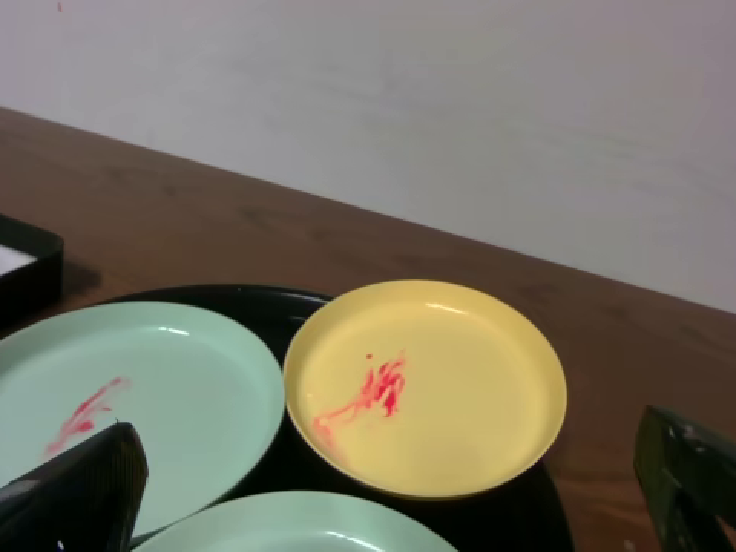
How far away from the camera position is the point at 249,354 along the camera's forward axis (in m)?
0.350

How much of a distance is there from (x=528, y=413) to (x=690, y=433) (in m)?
0.259

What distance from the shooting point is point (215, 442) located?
0.292 meters

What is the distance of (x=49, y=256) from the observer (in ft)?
1.221

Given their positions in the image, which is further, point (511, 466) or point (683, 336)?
point (683, 336)

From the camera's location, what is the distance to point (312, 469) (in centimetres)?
28.9

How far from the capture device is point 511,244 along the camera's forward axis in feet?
2.028

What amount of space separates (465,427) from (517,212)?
35.1cm

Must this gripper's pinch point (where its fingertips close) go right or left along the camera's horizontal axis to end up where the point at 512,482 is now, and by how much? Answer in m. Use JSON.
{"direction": "right", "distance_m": 0.087}

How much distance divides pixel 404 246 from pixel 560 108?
8.93 inches

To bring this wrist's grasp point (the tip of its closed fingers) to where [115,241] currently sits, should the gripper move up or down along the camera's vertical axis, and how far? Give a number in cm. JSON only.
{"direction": "up", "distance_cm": 6.8}

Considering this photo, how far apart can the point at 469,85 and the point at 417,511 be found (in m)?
0.445

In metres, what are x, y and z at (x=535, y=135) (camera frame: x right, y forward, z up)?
(0.189, 0.554, 0.158)

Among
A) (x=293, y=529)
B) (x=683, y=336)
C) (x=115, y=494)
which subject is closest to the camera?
(x=115, y=494)

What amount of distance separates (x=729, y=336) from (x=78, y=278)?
25.09 inches

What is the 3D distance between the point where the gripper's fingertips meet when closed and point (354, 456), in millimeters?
214

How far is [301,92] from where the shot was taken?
604 mm

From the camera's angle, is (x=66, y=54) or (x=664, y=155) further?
(x=66, y=54)

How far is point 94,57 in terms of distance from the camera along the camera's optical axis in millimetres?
672

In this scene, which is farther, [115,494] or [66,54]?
[66,54]

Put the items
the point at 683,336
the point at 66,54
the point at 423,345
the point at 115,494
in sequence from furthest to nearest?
the point at 66,54 > the point at 683,336 > the point at 423,345 > the point at 115,494

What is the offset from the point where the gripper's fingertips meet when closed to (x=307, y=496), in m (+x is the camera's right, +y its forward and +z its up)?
(-0.032, 0.159, -0.078)

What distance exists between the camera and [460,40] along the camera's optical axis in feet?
1.733

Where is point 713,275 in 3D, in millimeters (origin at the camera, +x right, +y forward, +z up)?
(396, 559, 1)

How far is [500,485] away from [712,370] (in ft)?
1.013

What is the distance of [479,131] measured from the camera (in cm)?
56.7

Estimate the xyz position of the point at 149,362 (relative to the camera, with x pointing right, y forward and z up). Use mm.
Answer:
(-148, 339, -59)
